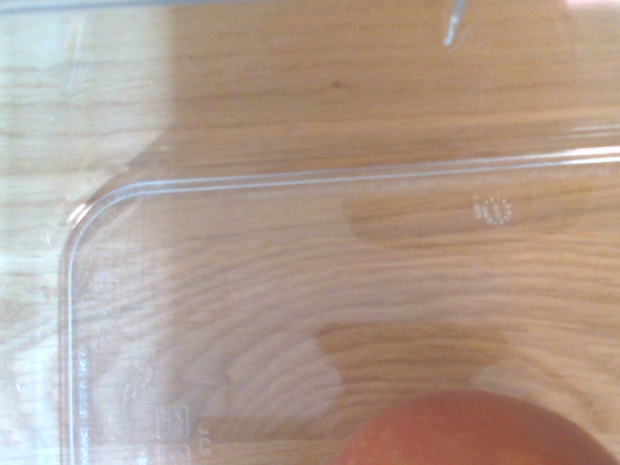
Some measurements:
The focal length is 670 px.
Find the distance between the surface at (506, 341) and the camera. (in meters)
approximately 0.194 m
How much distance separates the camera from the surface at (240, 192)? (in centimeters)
approximately 20.2 cm
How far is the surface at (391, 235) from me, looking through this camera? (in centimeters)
approximately 19.9 cm
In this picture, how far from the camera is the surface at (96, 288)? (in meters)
approximately 0.204 m
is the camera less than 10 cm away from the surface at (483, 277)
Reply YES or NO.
NO
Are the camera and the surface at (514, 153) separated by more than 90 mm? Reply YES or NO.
YES
